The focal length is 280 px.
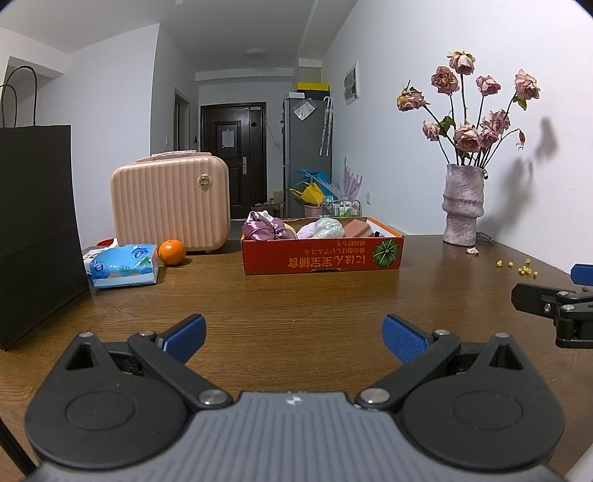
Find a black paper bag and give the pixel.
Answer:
(35, 223)

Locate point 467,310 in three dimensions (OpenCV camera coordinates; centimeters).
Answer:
(27.9, 10.2, 38.0)

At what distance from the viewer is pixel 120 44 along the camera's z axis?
2.01m

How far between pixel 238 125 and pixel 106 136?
2640 millimetres

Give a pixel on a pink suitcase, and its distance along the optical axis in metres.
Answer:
[171,202], 0.613 metres

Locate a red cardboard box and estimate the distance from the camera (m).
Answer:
[321, 256], 0.540 m

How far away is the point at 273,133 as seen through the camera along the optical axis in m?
4.67

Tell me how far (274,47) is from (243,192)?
2598mm

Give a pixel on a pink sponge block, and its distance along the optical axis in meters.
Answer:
(358,226), 0.592 meters

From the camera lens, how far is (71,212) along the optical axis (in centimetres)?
39.2

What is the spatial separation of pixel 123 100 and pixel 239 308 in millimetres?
3031

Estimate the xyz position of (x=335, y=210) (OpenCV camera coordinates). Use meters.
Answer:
(0.323, -0.307, 2.234)

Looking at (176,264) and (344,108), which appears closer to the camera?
(176,264)

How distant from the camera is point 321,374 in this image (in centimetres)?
27.3

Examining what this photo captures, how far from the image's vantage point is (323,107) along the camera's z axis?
298.5 cm

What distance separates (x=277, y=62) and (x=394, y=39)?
3.07 metres

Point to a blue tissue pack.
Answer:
(124, 266)

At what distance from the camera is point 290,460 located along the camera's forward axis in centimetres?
4.0

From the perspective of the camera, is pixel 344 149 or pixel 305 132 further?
pixel 305 132

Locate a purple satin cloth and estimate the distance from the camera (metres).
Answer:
[261, 230], 0.525 metres

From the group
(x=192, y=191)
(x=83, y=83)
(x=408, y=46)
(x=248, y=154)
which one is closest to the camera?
(x=192, y=191)

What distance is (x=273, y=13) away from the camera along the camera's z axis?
2199 millimetres

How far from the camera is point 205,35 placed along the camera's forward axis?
2587 millimetres
